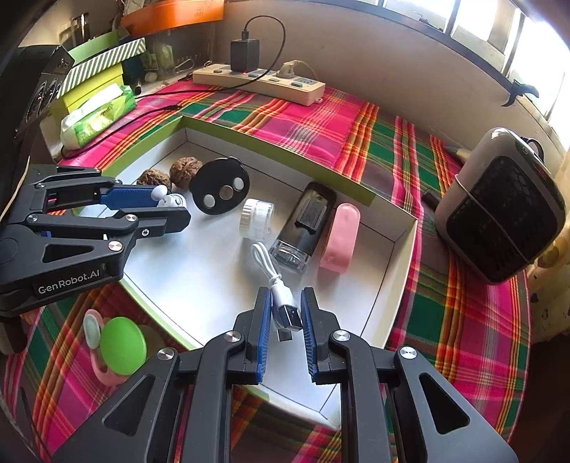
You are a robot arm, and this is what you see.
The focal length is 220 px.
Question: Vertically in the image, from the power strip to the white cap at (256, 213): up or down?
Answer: Down.

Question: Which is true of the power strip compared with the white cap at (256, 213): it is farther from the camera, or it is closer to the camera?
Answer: Farther.

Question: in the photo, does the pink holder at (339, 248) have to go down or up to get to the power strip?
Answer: Up.

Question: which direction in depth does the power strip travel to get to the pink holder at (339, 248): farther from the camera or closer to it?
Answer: Closer.

